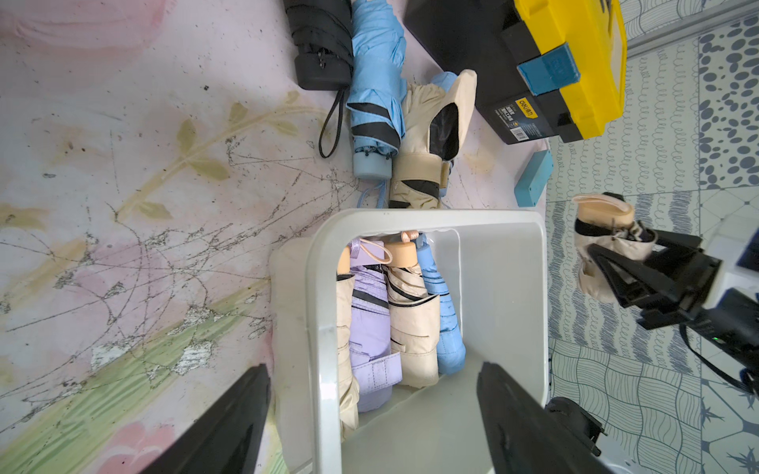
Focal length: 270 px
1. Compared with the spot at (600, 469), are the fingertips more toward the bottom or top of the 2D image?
The fingertips are closer to the top edge than the spot at (600, 469).
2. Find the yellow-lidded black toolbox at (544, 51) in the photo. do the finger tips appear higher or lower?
In the photo, the finger tips appear lower than the yellow-lidded black toolbox at (544, 51).
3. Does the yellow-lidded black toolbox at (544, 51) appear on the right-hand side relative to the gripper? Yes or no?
Yes
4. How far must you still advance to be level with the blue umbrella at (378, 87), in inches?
Close to 9.6in.
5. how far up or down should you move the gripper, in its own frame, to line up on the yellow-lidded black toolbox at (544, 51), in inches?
Move 4.9in up.
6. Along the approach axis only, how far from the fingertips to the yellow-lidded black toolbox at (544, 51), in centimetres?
Around 32.5cm forward.
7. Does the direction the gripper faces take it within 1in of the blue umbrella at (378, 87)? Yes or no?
No
